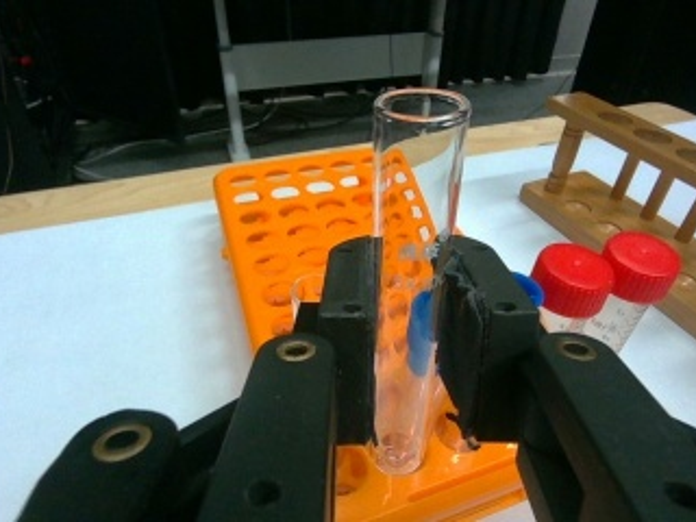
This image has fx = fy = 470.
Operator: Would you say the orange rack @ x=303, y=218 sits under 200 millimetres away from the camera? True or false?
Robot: false
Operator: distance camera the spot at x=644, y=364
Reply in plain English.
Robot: The depth is 251 millimetres.
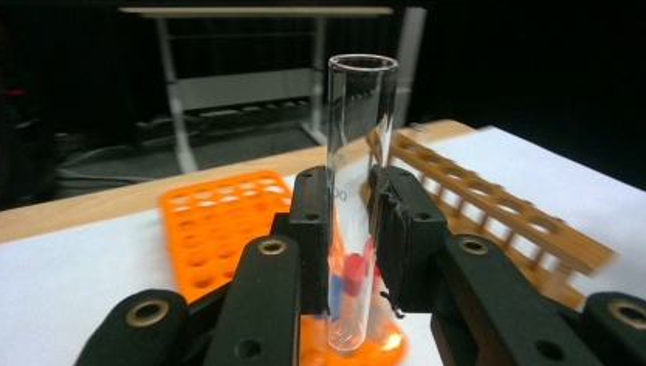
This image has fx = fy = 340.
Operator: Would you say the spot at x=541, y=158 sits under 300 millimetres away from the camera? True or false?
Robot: false
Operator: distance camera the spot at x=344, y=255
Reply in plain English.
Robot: The depth is 86 millimetres.
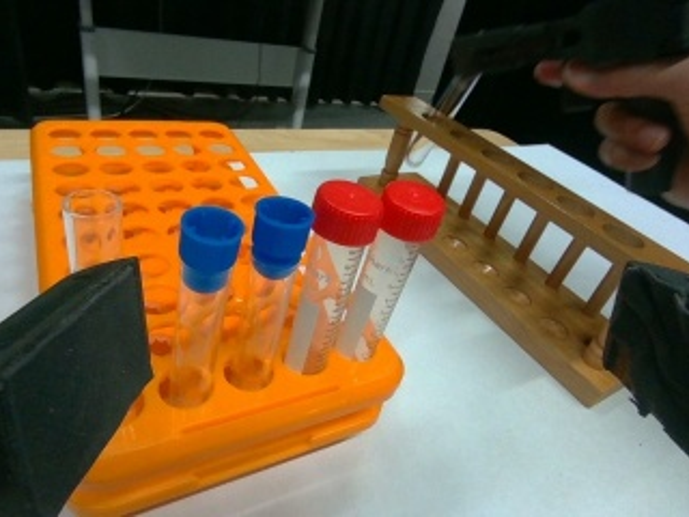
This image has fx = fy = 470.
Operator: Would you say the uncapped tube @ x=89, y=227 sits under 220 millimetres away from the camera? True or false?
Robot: true
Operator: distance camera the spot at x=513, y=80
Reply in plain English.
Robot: The depth is 1317 millimetres.
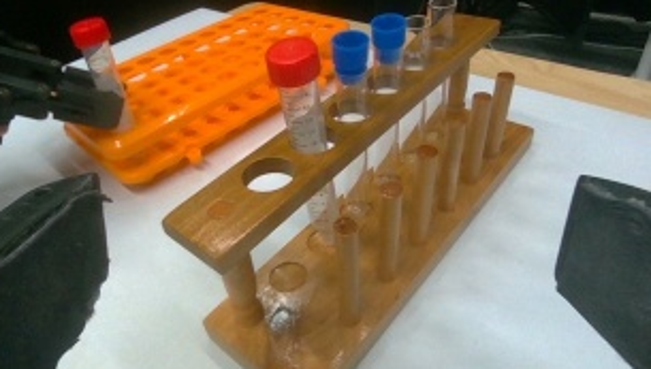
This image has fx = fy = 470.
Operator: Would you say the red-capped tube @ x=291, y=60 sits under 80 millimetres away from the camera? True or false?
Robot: false
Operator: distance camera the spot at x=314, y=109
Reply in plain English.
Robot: The depth is 189 millimetres.
